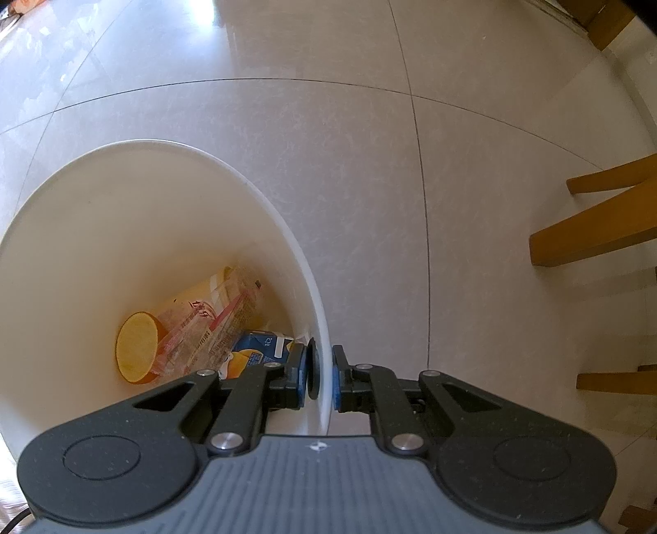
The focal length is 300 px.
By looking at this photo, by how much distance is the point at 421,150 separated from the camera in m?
0.431

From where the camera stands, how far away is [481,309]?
41.6 centimetres

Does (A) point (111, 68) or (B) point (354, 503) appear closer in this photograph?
(B) point (354, 503)

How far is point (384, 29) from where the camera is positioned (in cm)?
43.9

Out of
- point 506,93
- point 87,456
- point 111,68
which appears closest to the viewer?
point 87,456

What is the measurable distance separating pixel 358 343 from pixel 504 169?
0.394 m

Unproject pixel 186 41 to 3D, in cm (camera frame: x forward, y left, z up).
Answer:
(36.1, 23.4, 39.8)

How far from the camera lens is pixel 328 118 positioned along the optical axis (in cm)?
40.2

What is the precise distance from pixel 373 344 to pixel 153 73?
1.693 feet

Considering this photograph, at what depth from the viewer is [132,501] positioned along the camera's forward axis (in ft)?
0.114

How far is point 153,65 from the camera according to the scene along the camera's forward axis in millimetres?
346

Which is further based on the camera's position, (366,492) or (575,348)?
(575,348)

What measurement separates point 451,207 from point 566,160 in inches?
15.94

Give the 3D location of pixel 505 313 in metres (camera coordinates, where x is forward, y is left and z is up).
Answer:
(0.423, -0.272, -0.048)

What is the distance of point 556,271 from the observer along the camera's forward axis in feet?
1.487

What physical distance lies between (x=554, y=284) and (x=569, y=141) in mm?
393

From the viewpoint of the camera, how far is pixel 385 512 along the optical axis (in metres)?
0.040
